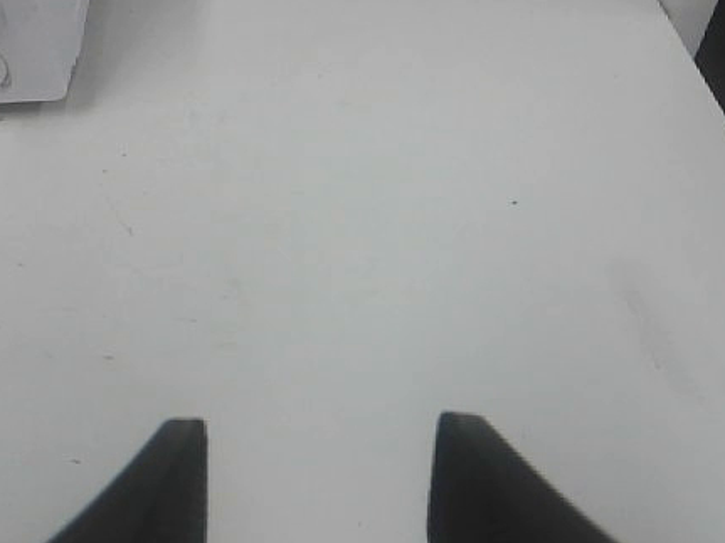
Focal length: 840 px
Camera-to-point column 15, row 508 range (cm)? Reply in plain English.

Around 36.5 centimetres.

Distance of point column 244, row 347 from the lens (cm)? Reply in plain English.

Approximately 41.8 centimetres.

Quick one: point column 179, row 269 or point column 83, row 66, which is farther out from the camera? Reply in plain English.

point column 83, row 66

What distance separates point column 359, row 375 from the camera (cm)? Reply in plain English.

Its depth is about 41.0 centimetres.

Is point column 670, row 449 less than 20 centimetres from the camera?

No

